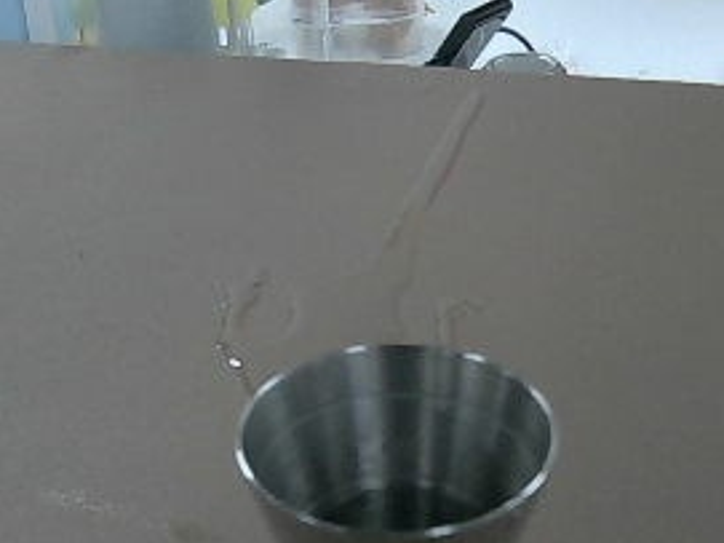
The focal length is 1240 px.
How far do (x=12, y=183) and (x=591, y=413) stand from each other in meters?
0.295

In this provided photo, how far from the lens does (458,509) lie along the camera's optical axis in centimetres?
19.7

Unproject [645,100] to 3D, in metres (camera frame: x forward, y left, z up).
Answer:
(0.595, -0.133, 0.080)

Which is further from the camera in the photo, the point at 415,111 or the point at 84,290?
the point at 415,111

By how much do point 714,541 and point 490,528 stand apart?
7.08 inches

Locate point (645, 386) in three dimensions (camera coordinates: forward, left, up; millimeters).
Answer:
(389, -89, -36)

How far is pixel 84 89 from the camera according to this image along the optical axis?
64.6 centimetres

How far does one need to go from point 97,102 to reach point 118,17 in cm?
12.5

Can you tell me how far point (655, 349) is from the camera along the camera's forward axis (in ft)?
1.336

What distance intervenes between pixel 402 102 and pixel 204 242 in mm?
158

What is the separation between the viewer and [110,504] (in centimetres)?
35.0

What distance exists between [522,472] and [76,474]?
0.212m

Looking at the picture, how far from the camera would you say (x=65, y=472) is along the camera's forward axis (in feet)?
1.199

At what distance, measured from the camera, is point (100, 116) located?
0.615m

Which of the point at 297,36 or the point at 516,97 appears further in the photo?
the point at 297,36

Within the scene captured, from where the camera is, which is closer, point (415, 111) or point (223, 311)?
point (223, 311)

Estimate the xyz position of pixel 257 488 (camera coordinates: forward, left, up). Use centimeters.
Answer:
(17.1, 1.5, -3.0)

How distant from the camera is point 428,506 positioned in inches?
7.87

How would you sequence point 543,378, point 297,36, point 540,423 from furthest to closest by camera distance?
point 297,36 > point 543,378 > point 540,423

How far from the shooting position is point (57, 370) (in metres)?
0.415

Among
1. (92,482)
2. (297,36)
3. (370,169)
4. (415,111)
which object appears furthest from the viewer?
(297,36)

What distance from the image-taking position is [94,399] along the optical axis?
0.397 m

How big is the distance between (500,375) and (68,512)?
19.7 cm
